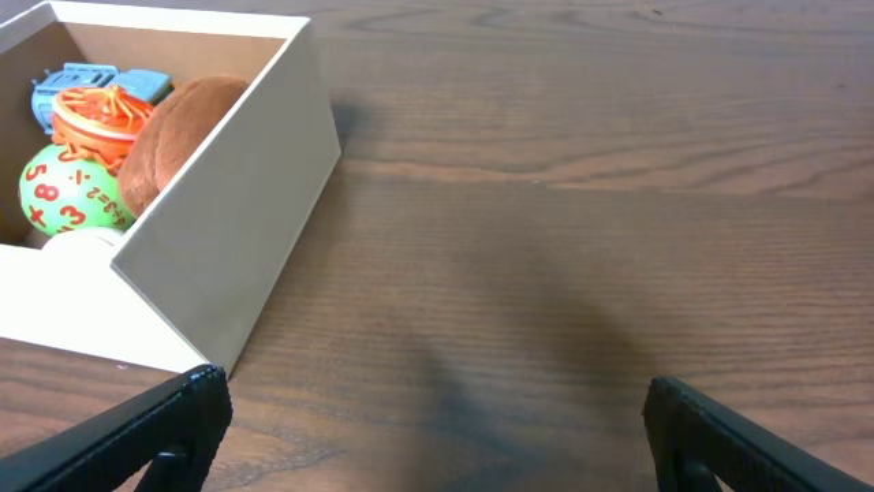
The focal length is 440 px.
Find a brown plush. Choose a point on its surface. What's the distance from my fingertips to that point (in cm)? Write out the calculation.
Where the fingertips would meet: pixel (432, 407), depth: about 9.5 cm
Brown plush: pixel (183, 120), depth: about 22.1 cm
Ahead = object depth - fingertip depth = 22.1 - 9.5 = 12.6 cm
Right of the fingertips: about -12.5 cm
Down from the fingertips: about -9.7 cm
Total distance = sqrt(ahead^2 + right^2 + down^2) = sqrt(12.6^2 + (-12.5)^2 + (-9.7)^2) = 20.2 cm
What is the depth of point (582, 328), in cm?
24.0
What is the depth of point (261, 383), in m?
0.225
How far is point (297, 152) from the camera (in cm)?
26.8
